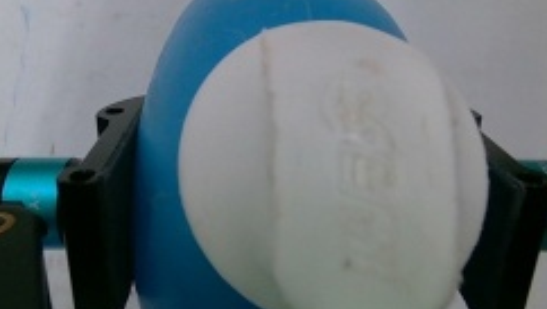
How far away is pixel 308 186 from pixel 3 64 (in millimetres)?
238

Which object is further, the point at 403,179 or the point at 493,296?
the point at 493,296

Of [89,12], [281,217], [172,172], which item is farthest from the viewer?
[89,12]

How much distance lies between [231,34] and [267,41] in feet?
0.057

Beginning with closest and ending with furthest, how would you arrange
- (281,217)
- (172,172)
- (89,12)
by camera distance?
(281,217)
(172,172)
(89,12)

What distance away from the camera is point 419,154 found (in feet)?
0.207

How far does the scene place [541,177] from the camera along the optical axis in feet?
0.270

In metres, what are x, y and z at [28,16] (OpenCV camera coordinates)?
(-0.130, -0.073, 0.247)

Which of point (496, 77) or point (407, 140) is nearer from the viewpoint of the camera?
point (407, 140)

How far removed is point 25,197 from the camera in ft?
0.262

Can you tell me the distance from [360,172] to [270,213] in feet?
0.040

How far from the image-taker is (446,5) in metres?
0.261

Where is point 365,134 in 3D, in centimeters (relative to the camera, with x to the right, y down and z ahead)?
(1.1, -0.3, 6.2)

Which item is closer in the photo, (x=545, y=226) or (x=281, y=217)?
(x=281, y=217)

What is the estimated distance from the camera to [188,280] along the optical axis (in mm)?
81

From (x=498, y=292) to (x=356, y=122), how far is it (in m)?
0.046

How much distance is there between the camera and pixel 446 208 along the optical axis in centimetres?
6.3

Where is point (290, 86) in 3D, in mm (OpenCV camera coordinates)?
(2, -9, 64)

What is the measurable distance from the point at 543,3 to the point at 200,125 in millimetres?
259

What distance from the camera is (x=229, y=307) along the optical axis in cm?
7.9

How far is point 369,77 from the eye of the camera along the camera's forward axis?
0.067 metres

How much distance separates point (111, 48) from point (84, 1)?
31 millimetres

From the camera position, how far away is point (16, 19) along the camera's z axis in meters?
0.246
